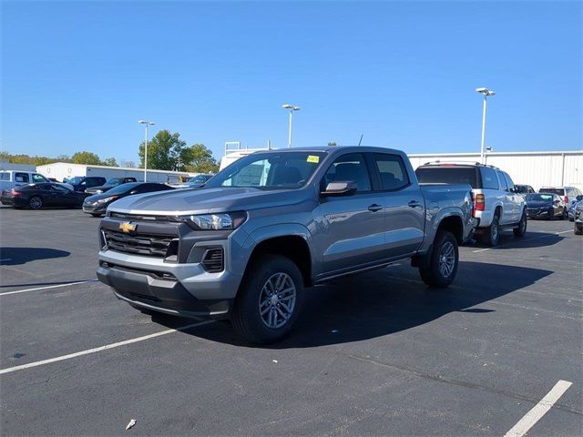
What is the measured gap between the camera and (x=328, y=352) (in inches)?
190

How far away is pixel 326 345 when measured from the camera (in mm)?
5020

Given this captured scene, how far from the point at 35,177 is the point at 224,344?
88.7ft

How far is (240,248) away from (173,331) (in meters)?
1.55

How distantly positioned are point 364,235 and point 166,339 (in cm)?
254

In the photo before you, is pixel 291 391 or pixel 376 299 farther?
pixel 376 299

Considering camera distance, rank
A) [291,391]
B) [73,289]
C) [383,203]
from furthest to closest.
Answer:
1. [73,289]
2. [383,203]
3. [291,391]

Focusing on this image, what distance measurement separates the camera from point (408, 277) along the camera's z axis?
8.73m

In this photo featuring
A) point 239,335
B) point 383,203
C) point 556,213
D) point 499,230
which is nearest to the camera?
point 239,335

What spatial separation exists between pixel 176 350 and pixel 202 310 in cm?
61

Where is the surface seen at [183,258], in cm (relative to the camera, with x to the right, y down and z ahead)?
(-96, 35, 446)

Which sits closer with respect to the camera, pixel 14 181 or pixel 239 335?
pixel 239 335

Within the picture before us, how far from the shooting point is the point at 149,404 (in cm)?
370

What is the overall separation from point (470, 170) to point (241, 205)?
9484 mm

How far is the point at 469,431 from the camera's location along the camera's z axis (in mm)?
3379

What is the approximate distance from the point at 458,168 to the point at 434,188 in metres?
5.63

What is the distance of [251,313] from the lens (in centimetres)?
471

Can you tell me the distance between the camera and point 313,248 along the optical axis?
5.29m

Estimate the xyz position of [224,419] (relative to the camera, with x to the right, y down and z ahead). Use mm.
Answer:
(-467, 1401, 3502)

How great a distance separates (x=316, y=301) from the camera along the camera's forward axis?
6.84 m

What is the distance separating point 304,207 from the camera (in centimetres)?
520

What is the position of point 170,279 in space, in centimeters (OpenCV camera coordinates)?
(-108, 54, 450)

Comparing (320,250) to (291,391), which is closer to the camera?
(291,391)
